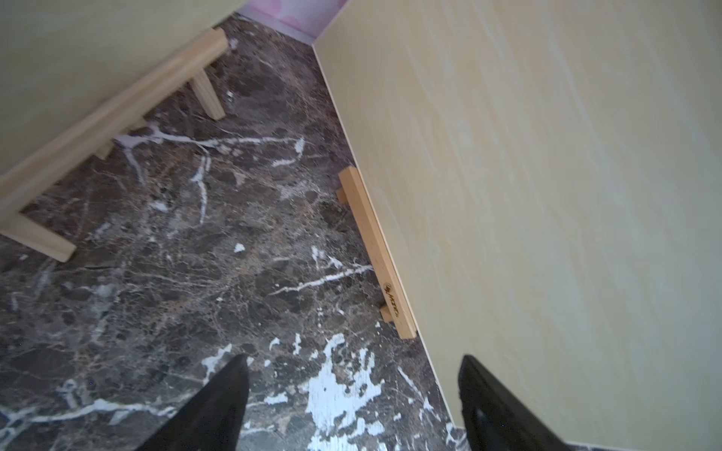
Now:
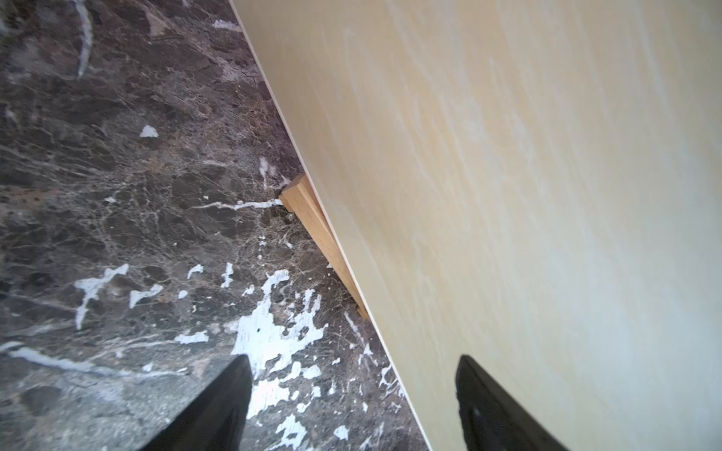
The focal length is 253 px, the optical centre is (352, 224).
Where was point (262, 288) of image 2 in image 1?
[324, 351]
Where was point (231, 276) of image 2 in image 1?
[300, 344]
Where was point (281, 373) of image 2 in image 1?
[348, 429]
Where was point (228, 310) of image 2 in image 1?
[299, 373]
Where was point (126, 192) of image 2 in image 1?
[228, 292]
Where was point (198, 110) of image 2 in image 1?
[267, 224]
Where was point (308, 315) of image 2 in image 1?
[365, 373]
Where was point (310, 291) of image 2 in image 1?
[364, 350]
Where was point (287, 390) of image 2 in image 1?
[355, 446]
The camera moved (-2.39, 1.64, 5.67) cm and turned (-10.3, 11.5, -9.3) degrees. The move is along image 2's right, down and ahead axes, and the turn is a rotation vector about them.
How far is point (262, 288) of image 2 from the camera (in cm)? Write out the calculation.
Match in image 1: (324, 351)
Lens distortion: small, but non-square pixels can throw off triangulation
Depth by eye ~ 23.6 cm
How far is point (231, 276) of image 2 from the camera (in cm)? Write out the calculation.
Match in image 1: (300, 344)
Lens distortion: small, but non-square pixels can throw off triangulation
Depth by eye ~ 22.0 cm
